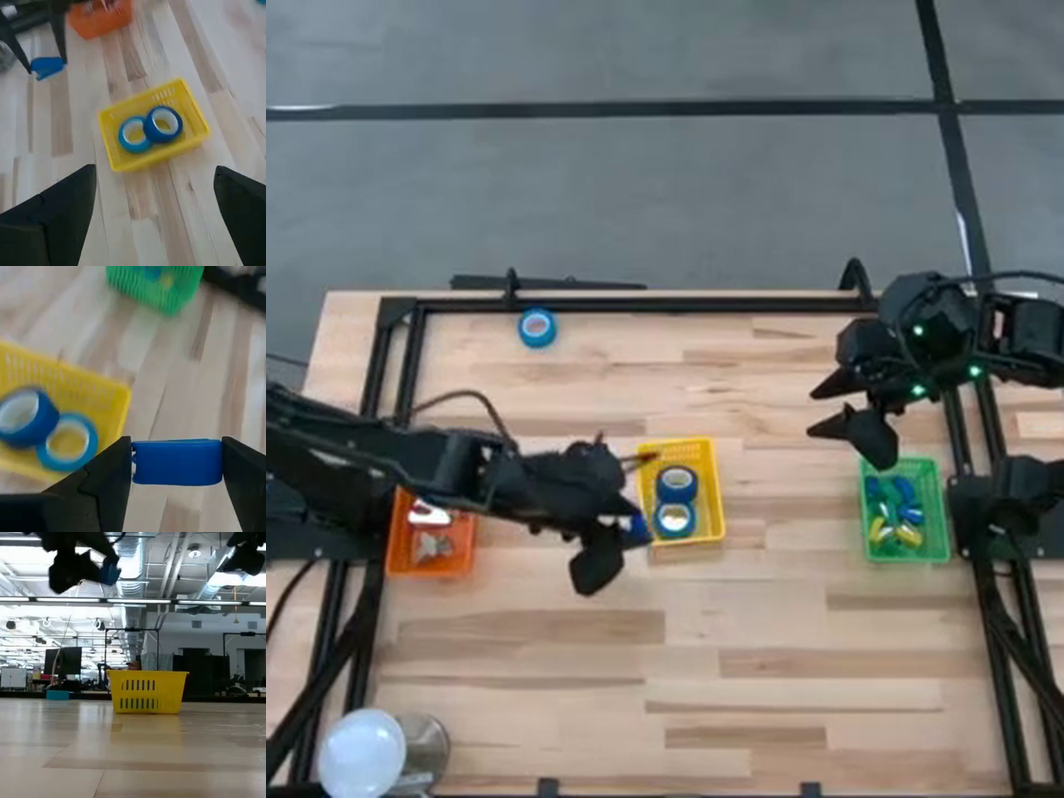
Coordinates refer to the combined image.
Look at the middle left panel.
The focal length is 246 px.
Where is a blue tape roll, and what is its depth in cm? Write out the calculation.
Pixel: (177, 463)
Edges: (177, 440), (177, 485)
Size in the image = 485 − 440 = 45 px
True size ≈ 1.8 cm
Depth = focal length × true size / size in the image = 246 × 1.8 / 45 = 9.8 cm
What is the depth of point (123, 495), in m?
0.08
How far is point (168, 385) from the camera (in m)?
0.36
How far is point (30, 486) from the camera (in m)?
0.24
